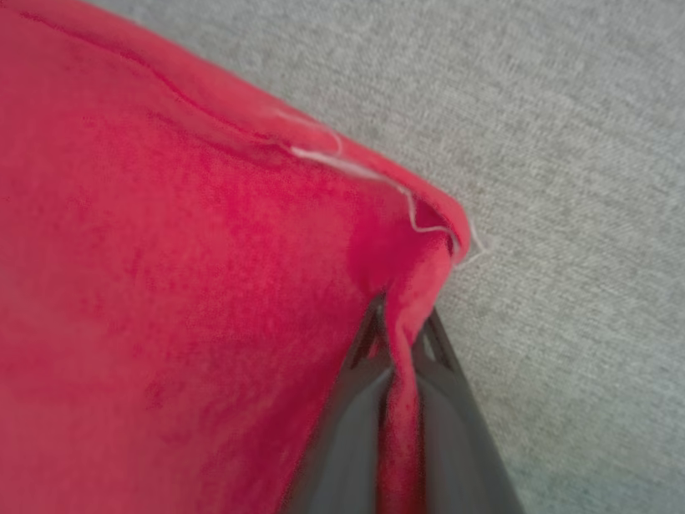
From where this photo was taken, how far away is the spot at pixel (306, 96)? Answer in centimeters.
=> 9.7 cm.
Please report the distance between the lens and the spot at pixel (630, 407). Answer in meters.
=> Approximately 0.090 m.
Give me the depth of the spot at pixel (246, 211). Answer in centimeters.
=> Its depth is about 9.7 cm.
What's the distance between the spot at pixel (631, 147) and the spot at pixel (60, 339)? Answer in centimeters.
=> Somewhere around 14.4 cm.
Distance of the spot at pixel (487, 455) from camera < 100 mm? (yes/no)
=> Yes
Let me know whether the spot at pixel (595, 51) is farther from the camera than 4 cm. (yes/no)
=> Yes
